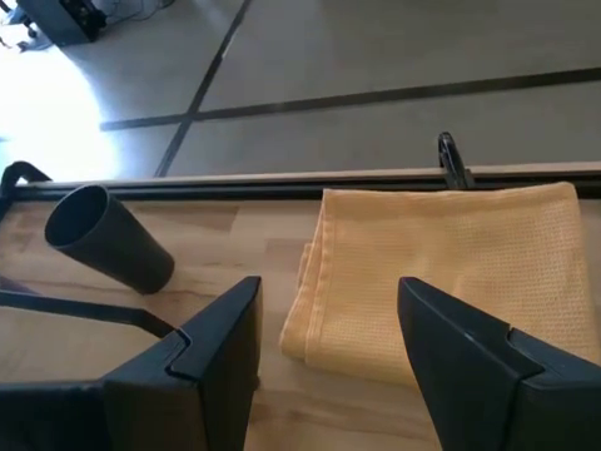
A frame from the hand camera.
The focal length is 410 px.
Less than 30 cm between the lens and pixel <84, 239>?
No.

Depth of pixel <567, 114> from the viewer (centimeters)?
Roughly 149.6 cm.

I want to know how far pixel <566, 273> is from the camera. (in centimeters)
Roughly 33.2 cm.

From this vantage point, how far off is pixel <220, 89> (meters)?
Roughly 2.352 m.

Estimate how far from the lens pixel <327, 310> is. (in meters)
Roughly 0.382 m.

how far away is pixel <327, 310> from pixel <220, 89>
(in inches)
Roughly 86.8 in.

